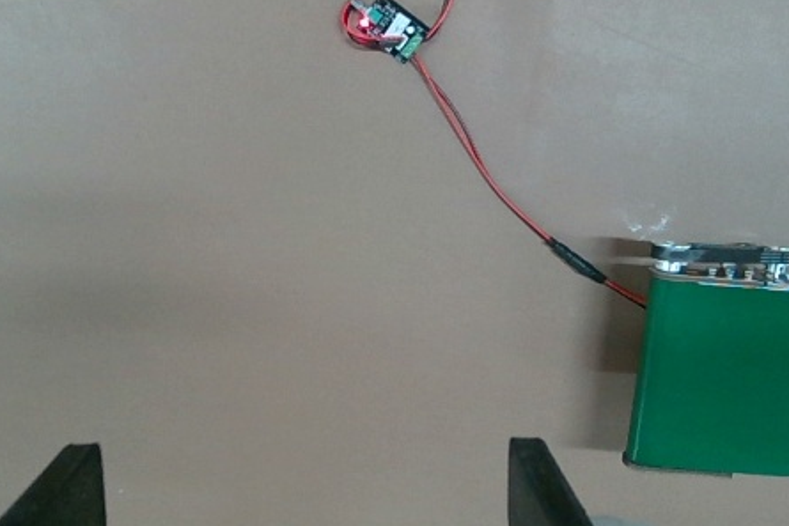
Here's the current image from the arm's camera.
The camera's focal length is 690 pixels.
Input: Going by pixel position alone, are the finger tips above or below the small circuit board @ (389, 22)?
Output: below
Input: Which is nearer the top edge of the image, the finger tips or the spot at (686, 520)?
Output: the finger tips
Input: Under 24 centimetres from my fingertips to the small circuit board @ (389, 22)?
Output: no
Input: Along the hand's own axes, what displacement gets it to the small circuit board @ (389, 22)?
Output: right 3.8 centimetres / up 16.7 centimetres / forward 39.7 centimetres
